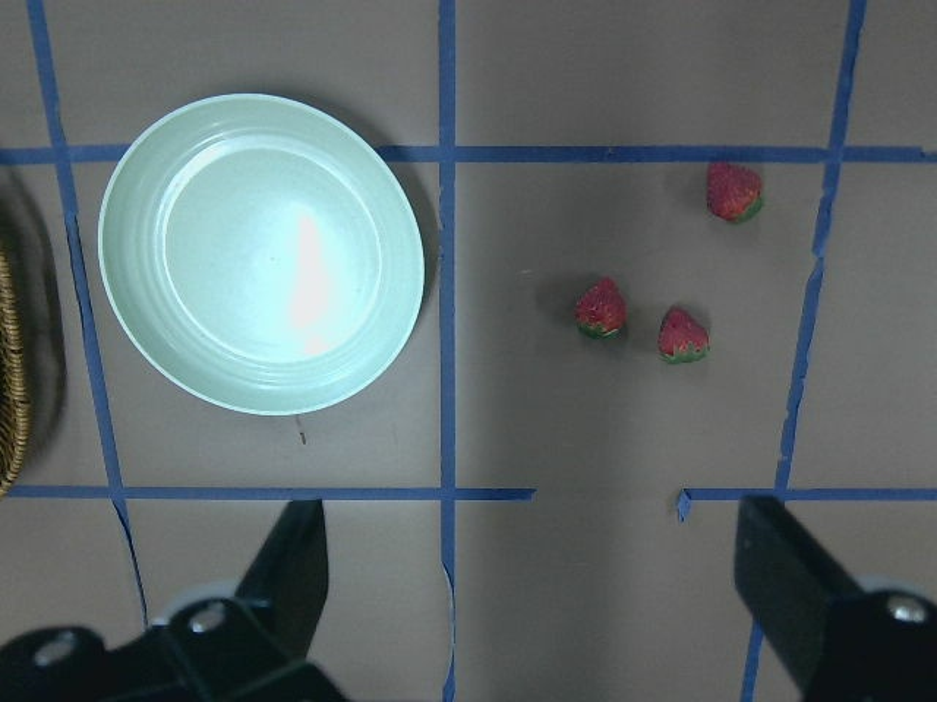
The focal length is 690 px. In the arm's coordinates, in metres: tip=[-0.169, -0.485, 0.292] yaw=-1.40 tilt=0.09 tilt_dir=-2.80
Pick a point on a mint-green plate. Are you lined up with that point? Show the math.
Mint-green plate: pixel (261, 249)
Spot straight below the gripper: (500, 276)
Gap right in the image ≈ -0.151 m
Gap up in the image ≈ 0.021 m
Image right, in the arm's axes = (cos(yaw), sin(yaw)) = (cos(-1.40), sin(-1.40)) = (0.170, -0.985)
Image up, in the arm's axes = (-sin(yaw), cos(yaw)) = (0.985, 0.170)
Move = gap right · image right + gap up · image up = -0.151 · (0.170, -0.985) + 0.021 · (0.985, 0.170) = (-0.005, 0.152) m
Goal = tip + move = (-0.169, -0.485) + (-0.005, 0.152) = (-0.174, -0.333) m
Distance to move = √((-0.005)² + 0.152²) = 0.152 m
Lined up (within 0.02 m)? 0.152 ≥ 0.02, so no
